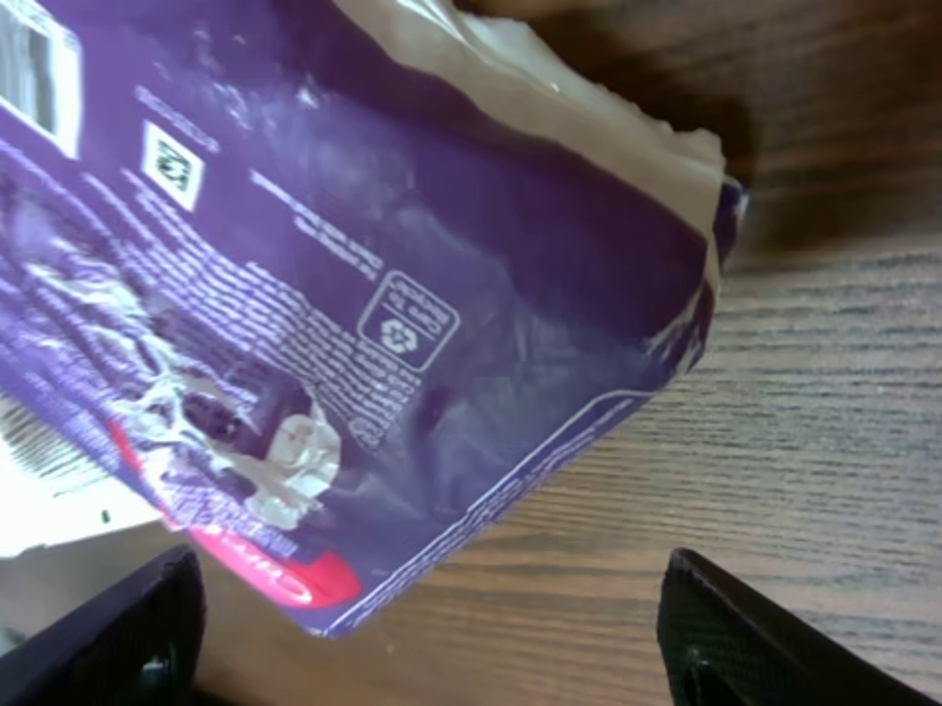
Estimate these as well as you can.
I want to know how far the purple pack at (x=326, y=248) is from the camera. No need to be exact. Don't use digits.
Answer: eight centimetres
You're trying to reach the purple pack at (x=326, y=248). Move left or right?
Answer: left
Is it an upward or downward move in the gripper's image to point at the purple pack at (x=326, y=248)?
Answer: up
